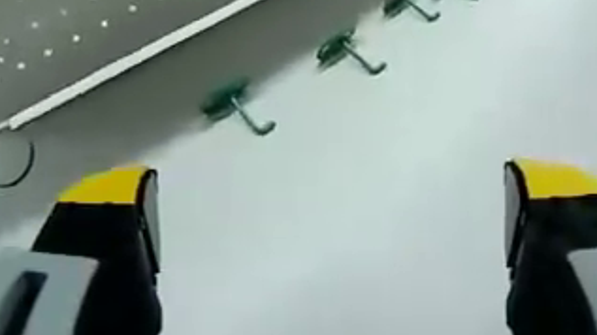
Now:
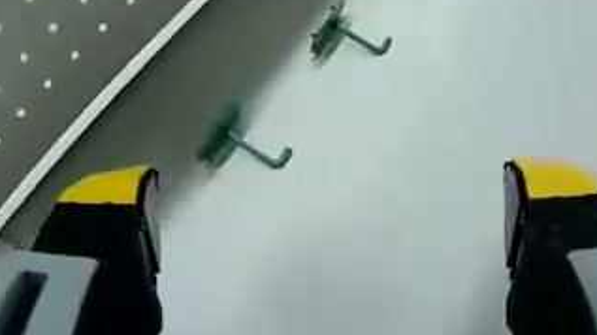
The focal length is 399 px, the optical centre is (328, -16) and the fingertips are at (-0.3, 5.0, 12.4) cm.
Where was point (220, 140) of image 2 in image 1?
[223, 103]
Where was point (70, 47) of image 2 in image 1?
[130, 2]
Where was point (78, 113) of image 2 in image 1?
[119, 57]
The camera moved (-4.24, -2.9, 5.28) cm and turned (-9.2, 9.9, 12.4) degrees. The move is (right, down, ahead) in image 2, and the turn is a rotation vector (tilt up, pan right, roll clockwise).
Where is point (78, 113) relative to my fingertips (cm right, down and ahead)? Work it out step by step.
In image 1: (119, 57)
Lens distortion: too large to triangulate
Depth ≈ 21.5 cm
Right of the camera ≈ -16.5 cm
Down from the camera ≈ 8.5 cm
From the fingertips = (right, down, depth) - fingertips = (-16.5, 8.5, 21.5) - (-0.3, 5.0, 12.4) = (-16.2, 3.5, 9.1) cm
Is that point where the fingertips would close? no
